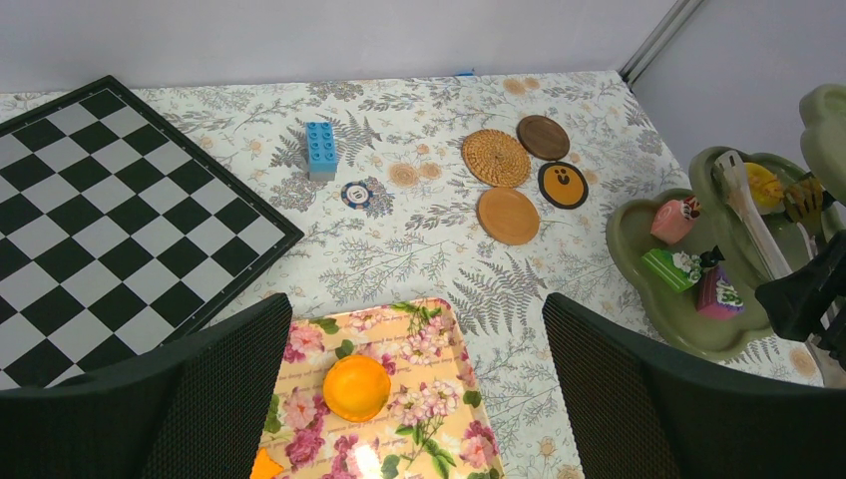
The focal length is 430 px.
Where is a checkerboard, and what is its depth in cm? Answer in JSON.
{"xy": [139, 235], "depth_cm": 43.4}
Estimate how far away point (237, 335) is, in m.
0.106
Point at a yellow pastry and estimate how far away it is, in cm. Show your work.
Position in the image: (356, 384)
Edges: (338, 415), (375, 360)
Size in pixels = √((375 − 338)² + (415 − 360)²) = 66 px
Actual size ≈ 6.0 cm
Depth = focal length × actual size / size in pixels = 430 × 6.0 / 66 = 39.1 cm
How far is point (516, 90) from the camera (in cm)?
72.5
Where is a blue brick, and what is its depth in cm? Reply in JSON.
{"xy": [318, 130], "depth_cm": 53.1}
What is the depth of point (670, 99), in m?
0.809
